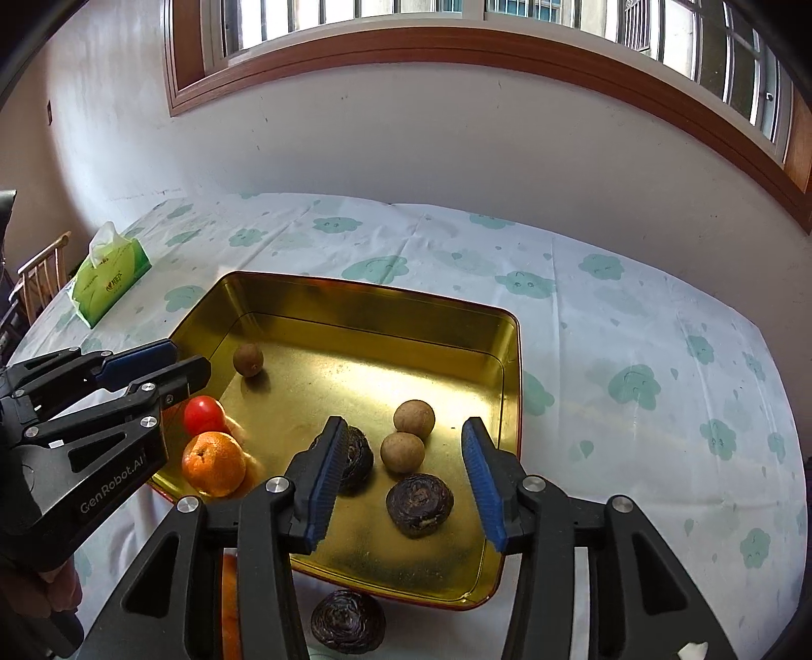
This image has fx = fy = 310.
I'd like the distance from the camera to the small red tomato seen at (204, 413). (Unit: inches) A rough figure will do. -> 7 inches
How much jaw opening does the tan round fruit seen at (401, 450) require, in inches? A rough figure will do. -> 1 inch
